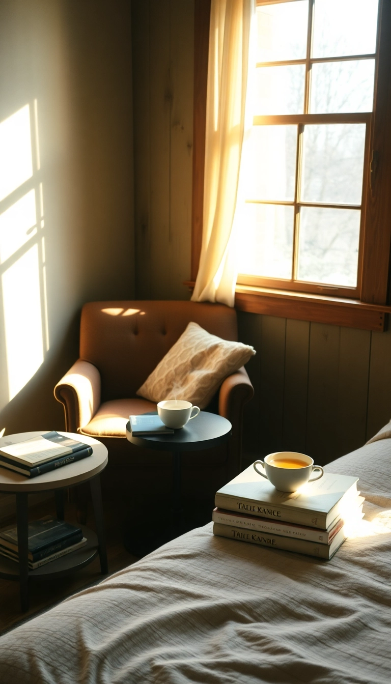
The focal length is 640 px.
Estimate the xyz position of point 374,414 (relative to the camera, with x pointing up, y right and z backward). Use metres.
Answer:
(-0.32, 0.80, -2.84)

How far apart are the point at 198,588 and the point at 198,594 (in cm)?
2

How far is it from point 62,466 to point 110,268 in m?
1.49

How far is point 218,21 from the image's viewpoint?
9.85 ft

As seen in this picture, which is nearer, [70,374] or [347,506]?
[347,506]

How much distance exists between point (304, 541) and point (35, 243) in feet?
6.99

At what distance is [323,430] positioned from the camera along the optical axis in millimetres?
3021

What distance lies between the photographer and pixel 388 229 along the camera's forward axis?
2686mm

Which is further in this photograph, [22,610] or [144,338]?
[144,338]

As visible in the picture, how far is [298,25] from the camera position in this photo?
289 centimetres

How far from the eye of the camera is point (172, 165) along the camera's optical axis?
3.40m

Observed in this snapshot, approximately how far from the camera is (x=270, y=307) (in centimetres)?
311

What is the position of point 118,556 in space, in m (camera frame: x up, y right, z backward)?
(-0.86, -0.31, -2.57)

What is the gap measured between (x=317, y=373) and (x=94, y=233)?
135 cm

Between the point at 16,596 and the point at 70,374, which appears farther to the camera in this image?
the point at 70,374

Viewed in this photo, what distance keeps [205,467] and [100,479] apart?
44 cm

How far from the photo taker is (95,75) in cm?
320

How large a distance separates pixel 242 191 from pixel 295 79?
555mm

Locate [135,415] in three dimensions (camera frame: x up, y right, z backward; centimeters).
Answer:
(-31, -25, -271)

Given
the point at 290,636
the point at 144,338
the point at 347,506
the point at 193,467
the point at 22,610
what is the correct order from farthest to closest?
the point at 144,338 > the point at 193,467 > the point at 22,610 > the point at 347,506 > the point at 290,636

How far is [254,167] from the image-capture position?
10.4 ft

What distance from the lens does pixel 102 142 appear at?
3.30 meters

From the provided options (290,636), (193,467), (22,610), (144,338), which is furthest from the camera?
(144,338)
